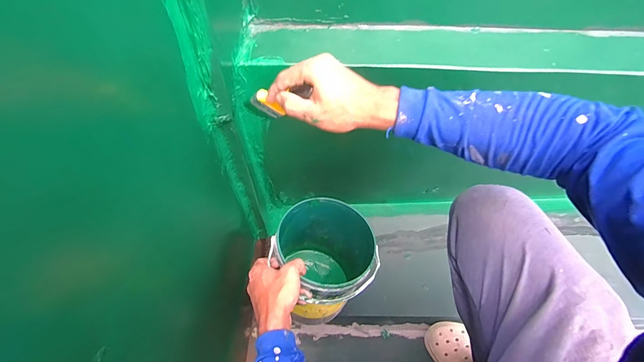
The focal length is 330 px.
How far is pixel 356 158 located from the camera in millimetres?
1016

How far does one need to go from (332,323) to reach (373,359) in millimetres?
125

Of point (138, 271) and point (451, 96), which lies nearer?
point (451, 96)

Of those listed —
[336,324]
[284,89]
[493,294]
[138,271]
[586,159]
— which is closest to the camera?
[586,159]

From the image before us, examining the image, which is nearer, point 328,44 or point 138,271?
point 328,44

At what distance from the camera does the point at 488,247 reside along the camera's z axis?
49.0 cm

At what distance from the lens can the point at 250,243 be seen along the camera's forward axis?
0.889m

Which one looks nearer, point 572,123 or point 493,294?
point 572,123

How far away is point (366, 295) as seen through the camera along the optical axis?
84.9cm

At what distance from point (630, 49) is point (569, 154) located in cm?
47.6

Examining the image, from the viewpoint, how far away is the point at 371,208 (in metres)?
1.001

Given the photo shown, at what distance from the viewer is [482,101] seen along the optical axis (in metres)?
0.369

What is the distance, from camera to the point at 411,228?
94.2 cm

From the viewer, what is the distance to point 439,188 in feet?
3.103

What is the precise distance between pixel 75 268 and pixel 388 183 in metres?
0.786

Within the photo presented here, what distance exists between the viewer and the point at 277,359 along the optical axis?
1.299 ft

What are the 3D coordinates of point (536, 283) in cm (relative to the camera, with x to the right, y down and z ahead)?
(29.3, 14.0, 45.3)

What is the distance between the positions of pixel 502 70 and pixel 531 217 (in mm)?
270

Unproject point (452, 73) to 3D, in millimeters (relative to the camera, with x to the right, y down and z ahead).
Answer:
(231, -189, 583)

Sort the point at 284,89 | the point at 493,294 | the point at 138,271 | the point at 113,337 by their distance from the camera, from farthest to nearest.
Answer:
the point at 138,271 > the point at 113,337 > the point at 493,294 > the point at 284,89

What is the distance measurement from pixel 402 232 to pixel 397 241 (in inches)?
1.23

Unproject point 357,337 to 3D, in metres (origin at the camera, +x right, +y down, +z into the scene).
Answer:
(0.087, 0.388, 0.814)

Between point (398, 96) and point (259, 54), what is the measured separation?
319 mm
